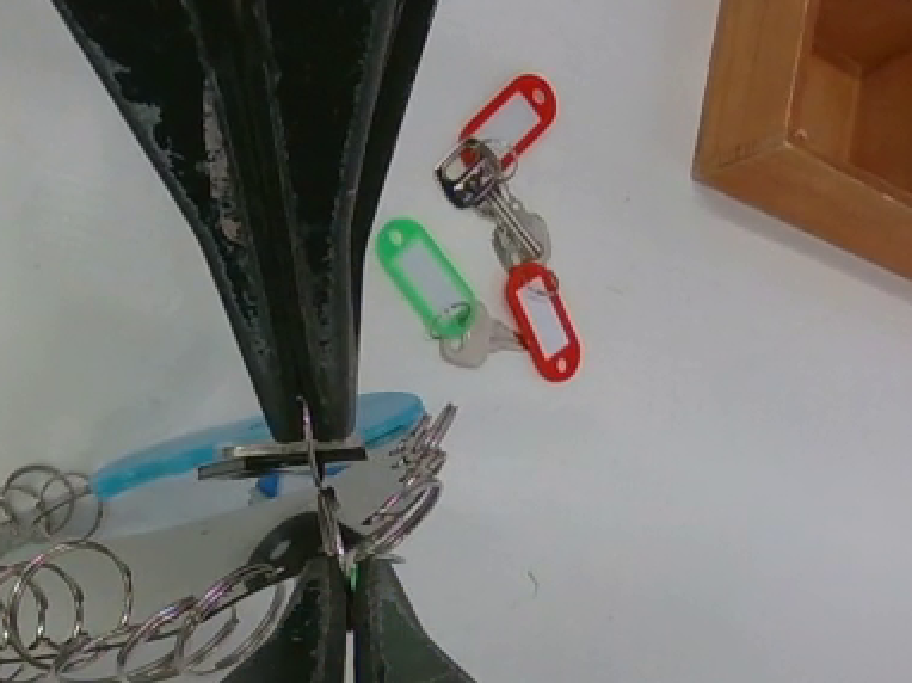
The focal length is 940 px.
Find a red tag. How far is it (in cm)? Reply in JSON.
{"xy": [533, 290], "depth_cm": 35.3}
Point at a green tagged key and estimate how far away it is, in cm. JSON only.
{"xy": [416, 263], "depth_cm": 33.7}
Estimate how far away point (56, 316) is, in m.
0.287
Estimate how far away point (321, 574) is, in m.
0.133
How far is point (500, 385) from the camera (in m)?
0.354
